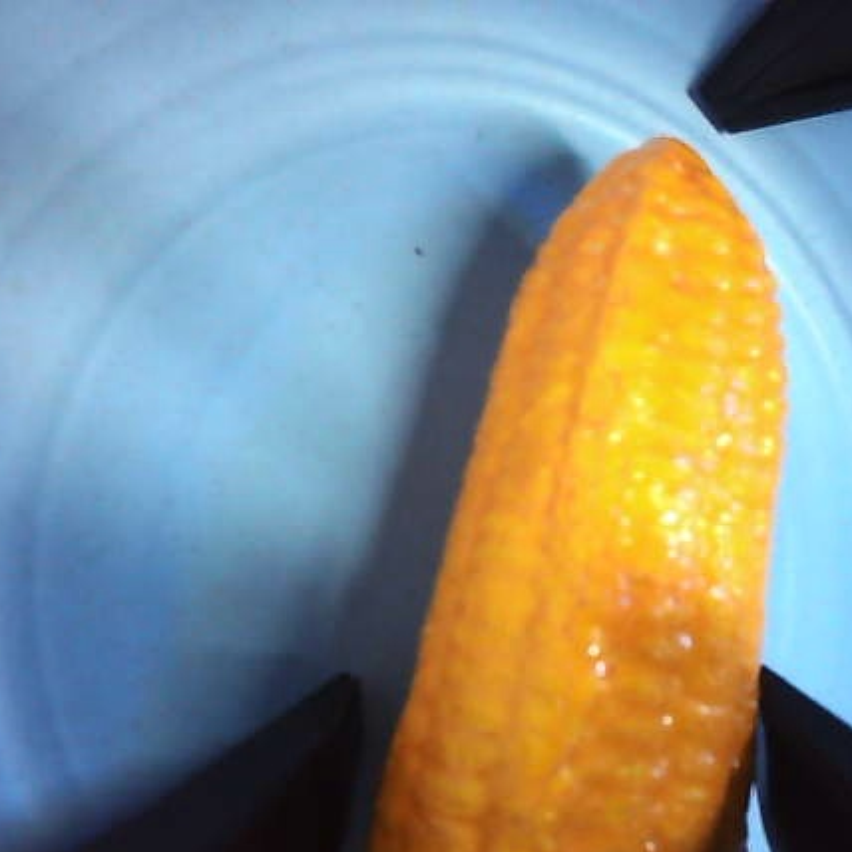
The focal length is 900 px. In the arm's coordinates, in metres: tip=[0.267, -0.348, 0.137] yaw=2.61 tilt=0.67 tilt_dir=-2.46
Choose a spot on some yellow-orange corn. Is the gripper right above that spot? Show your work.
Yellow-orange corn: at (562, 805)
Where the gripper would land: (564, 695)
Error right in the picture: about -0.008 m
Error up in the picture: about -0.012 m
Picture right, in the arm's axes = (cos(yaw), sin(yaw)) = (cos(2.61), sin(2.61)) = (-0.862, 0.507)
Picture up, in the arm's axes = (-sin(yaw), cos(yaw)) = (-0.507, -0.862)
Move = error right * picture right + error up * picture up = -0.008 * (-0.862, 0.507) + (-0.012) * (-0.507, -0.862) = (0.013, 0.006) m
Target = tip + move = (0.267, -0.348) + (0.013, 0.006) = (0.280, -0.342) m
Distance to move = sqrt(0.013^2 + 0.006^2) = 0.014 m
Lined up (within 0.02 m)? 0.014 < 0.02, so yes
